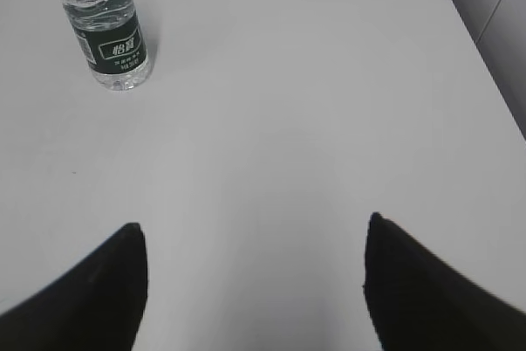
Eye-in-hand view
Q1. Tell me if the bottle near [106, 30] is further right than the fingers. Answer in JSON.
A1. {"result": false}

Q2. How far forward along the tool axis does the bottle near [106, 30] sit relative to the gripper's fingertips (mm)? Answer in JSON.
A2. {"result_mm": 297}

